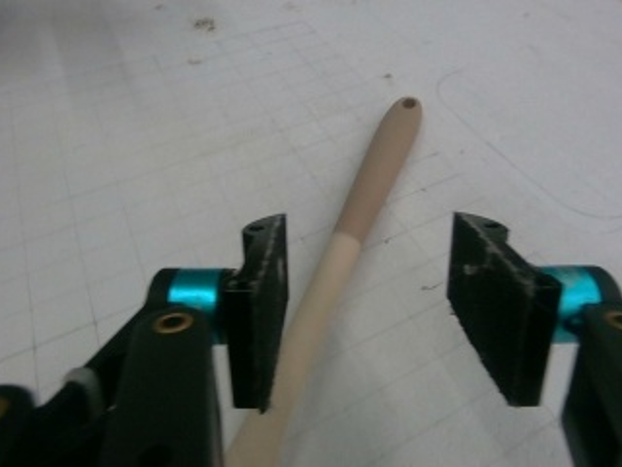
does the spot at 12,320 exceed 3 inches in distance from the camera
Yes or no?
Yes.
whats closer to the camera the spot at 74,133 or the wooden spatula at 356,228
The wooden spatula at 356,228.
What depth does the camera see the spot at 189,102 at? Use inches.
10.8 inches.
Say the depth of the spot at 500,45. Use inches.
12.3 inches.
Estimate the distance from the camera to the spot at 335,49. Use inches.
12.3 inches.
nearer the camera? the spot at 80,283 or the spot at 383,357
The spot at 383,357.
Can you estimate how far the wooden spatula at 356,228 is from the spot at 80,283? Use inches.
5.0 inches.
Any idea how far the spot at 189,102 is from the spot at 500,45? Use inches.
9.1 inches.
